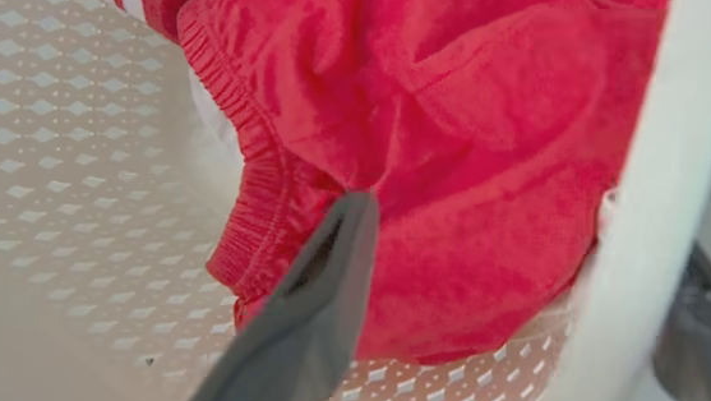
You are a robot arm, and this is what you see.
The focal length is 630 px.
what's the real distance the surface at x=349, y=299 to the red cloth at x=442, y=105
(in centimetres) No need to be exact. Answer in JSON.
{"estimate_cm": 12}
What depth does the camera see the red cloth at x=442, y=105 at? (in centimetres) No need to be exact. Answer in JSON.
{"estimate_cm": 21}
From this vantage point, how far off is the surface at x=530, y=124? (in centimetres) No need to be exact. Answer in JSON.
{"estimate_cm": 19}
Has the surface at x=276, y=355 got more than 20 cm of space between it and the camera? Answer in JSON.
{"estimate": false}
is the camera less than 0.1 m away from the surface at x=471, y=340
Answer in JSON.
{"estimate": false}
